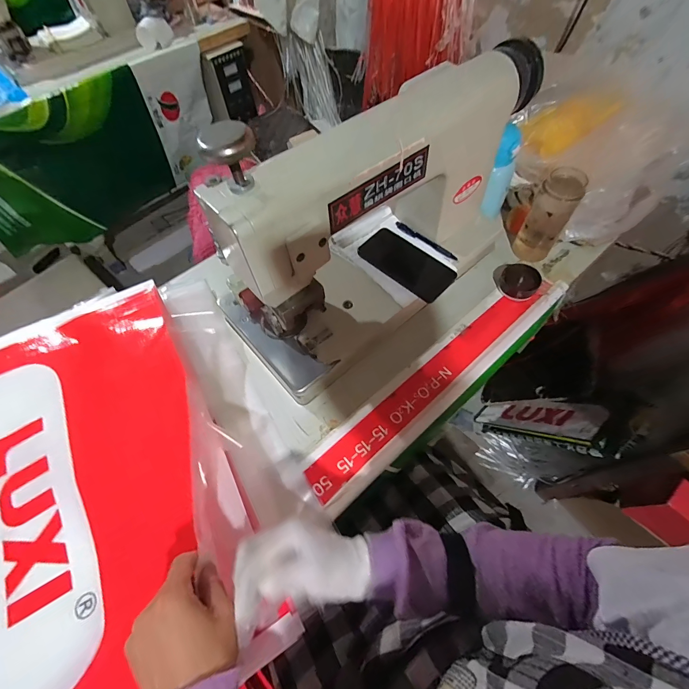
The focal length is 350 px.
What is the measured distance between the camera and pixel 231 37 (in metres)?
1.272

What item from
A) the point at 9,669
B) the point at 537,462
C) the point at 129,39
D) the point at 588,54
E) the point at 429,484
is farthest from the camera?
the point at 129,39

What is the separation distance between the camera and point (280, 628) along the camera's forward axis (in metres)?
0.378

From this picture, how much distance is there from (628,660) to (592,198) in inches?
23.72

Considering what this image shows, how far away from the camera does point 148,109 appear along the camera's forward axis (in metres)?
1.262

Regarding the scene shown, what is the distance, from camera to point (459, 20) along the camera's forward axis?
80.0 centimetres

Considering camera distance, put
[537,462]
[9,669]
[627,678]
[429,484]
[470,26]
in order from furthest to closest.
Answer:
1. [537,462]
2. [470,26]
3. [429,484]
4. [9,669]
5. [627,678]

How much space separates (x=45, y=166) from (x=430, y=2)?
1.298m

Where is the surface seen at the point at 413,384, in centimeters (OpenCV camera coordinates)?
(10.6, 6.1, 53.4)

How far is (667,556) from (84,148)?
5.730 feet

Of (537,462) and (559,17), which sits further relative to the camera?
(537,462)

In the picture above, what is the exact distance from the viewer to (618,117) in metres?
0.637

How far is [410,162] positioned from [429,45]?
0.676 meters

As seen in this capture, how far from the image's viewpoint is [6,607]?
373 mm

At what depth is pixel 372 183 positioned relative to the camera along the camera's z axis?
405mm

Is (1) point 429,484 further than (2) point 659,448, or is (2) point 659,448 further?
(2) point 659,448

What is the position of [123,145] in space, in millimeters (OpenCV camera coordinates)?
(-832, -749, 1303)

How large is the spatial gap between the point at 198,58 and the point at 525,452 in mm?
1755

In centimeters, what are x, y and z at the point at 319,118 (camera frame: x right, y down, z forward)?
(-10.7, -94.8, 145.2)

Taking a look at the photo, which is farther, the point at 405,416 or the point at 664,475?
the point at 664,475

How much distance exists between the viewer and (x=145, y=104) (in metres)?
1.245

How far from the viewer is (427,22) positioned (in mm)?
817

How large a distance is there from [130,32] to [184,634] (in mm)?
1685
